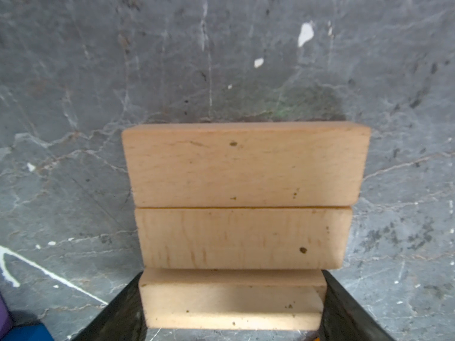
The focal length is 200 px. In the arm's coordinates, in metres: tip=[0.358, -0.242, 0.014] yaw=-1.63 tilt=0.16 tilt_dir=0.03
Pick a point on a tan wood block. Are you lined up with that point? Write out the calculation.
Tan wood block: pixel (241, 164)
Where the gripper would land: (231, 287)
Gap right in the image ≈ 0.003 m
Gap up in the image ≈ 0.059 m
Image right, in the arm's axes = (cos(yaw), sin(yaw)) = (cos(-1.63), sin(-1.63)) = (-0.059, -0.998)
Image up, in the arm's axes = (-sin(yaw), cos(yaw)) = (0.998, -0.059)
Move = gap right · image right + gap up · image up = 0.003 · (-0.059, -0.998) + 0.059 · (0.998, -0.059) = (0.059, -0.006) m
New position = tip + move = (0.358, -0.242) + (0.059, -0.006) = (0.417, -0.248) m
Length of the move = √(0.059² + (-0.006)²) = 0.059 m
Lined up (within 0.02 m)? 0.059 ≥ 0.02, so no
